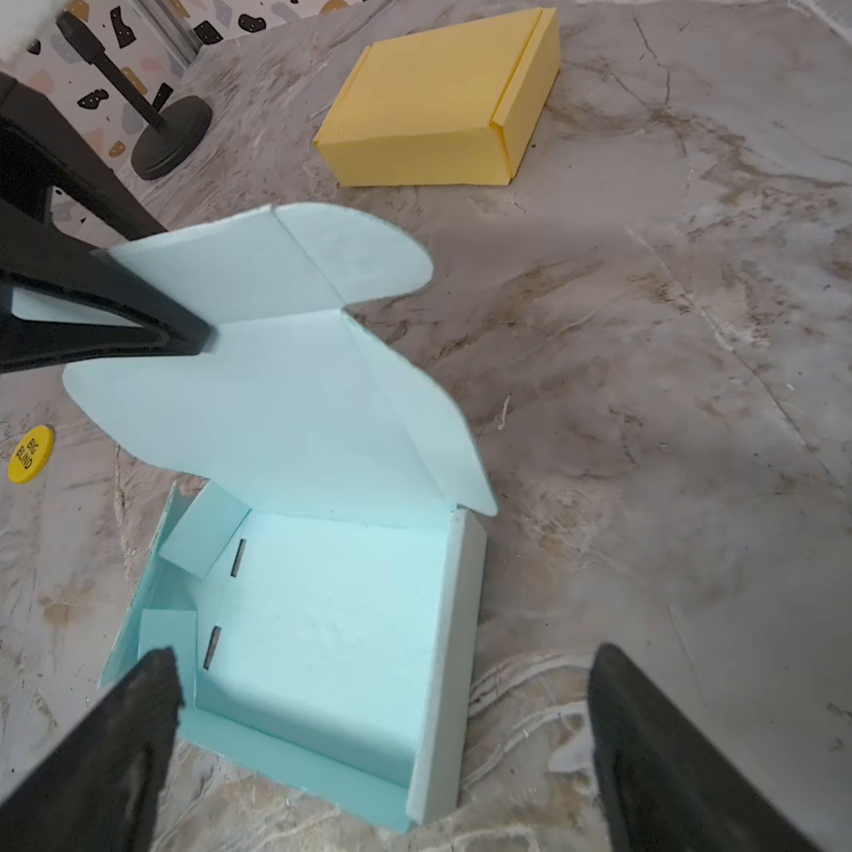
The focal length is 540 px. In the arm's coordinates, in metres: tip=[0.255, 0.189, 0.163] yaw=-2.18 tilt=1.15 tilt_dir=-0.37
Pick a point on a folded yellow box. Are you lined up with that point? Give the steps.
Folded yellow box: pixel (441, 105)
Where the gripper would land if lowered vertically: (564, 727)
Gap right in the picture: about -0.002 m
Gap up in the picture: about 0.321 m
Picture right, in the arm's axes = (cos(yaw), sin(yaw)) = (cos(-2.18), sin(-2.18)) = (-0.572, -0.820)
Picture up, in the arm's axes = (-sin(yaw), cos(yaw)) = (0.820, -0.572)
Move = gap right * picture right + gap up * picture up = -0.002 * (-0.572, -0.820) + 0.321 * (0.820, -0.572) = (0.264, -0.182) m
Goal = tip + move = (0.255, 0.189) + (0.264, -0.182) = (0.519, 0.007) m
Distance to move = sqrt(0.264^2 + (-0.182)^2) = 0.321 m
Lined up (within 0.02 m)? 0.321 >= 0.02, so no
